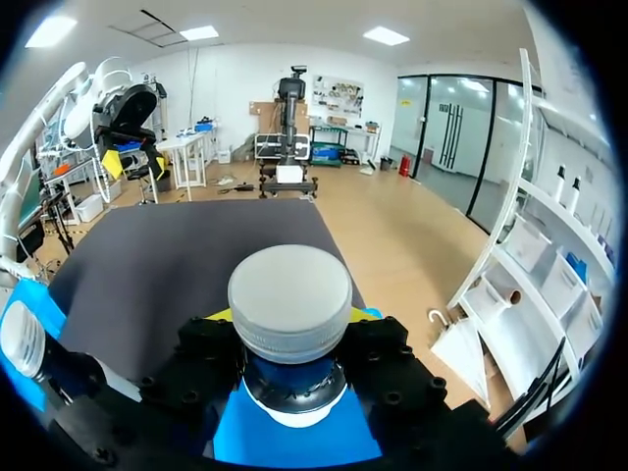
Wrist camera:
Operator: how far is it pixel (364, 143) to the cap at pixel (289, 297)
Roughly is fine. Don't use digits.
Robot: Four hundred sixty-four centimetres
